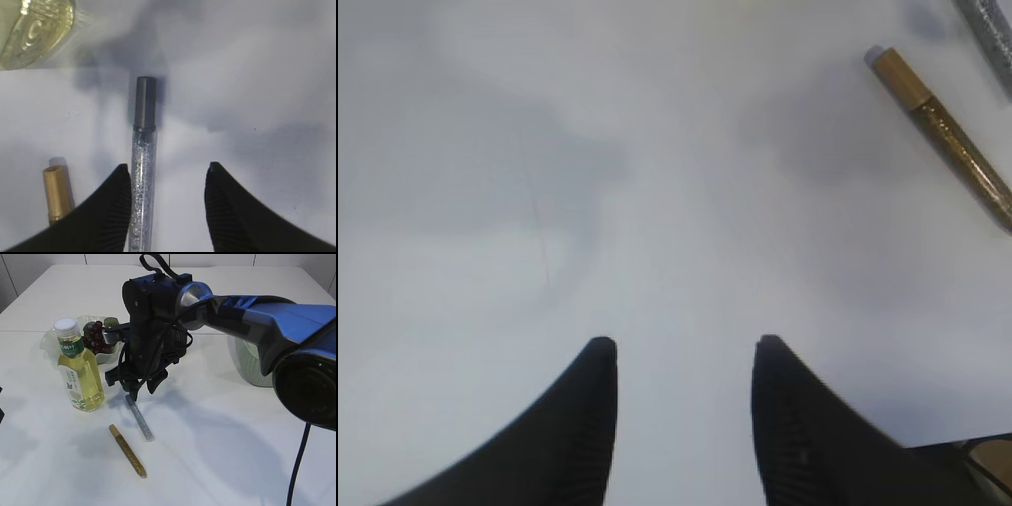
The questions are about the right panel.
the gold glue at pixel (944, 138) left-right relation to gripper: right
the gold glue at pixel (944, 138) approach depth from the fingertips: 15.9 cm
